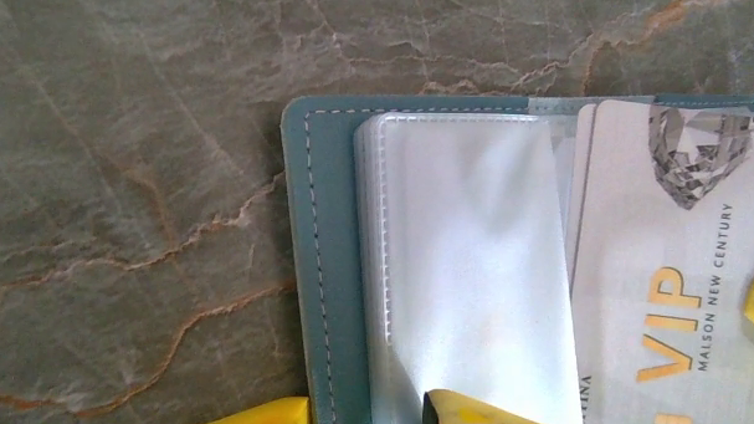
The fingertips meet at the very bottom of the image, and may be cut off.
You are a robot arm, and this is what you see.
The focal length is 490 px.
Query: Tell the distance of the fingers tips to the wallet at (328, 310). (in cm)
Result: Around 2.2 centimetres to the wallet at (328, 310).
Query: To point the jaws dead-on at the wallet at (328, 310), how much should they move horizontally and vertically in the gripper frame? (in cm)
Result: Shift 0.7 centimetres left and 2.0 centimetres up.
